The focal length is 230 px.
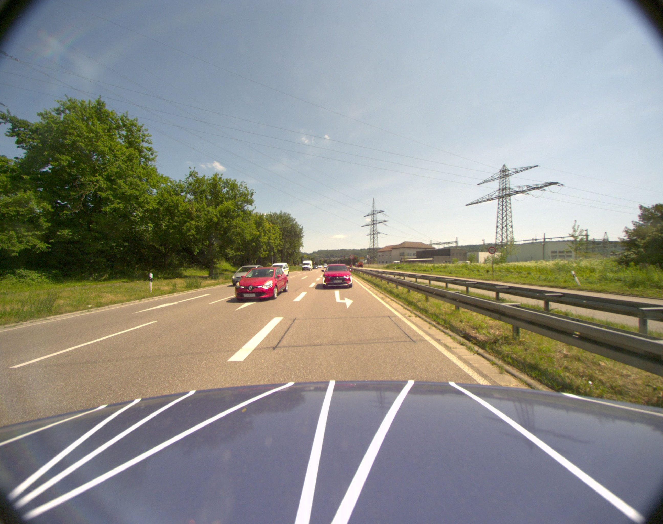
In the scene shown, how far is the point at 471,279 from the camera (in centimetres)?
2563

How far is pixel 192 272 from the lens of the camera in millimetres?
32171

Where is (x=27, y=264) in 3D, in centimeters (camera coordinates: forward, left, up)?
(1683, 2205, 4)

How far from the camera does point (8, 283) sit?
1364cm

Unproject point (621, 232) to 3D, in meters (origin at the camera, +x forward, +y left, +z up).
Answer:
(22.33, -27.69, 3.05)

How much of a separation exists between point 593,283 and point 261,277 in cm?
2113

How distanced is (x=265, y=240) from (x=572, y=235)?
36.3 metres

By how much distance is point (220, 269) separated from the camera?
4112cm

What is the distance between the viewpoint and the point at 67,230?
16446 millimetres

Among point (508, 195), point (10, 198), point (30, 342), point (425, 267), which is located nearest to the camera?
point (30, 342)

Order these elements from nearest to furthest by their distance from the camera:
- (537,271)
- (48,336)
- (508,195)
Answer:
(48,336) < (537,271) < (508,195)

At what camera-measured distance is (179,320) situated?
7.49 m

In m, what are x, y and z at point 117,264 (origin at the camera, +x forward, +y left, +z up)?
(23.58, 21.83, -0.01)

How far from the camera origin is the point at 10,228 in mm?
14046

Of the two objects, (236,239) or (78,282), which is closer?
(78,282)

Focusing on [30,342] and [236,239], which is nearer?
[30,342]

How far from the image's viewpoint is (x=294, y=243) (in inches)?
2534

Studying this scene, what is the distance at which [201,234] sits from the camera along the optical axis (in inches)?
779

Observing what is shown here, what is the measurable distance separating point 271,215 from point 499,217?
2032 inches

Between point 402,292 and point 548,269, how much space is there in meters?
20.9

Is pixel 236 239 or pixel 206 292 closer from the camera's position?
pixel 206 292

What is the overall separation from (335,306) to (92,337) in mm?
6921

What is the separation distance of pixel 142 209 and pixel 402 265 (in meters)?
54.7
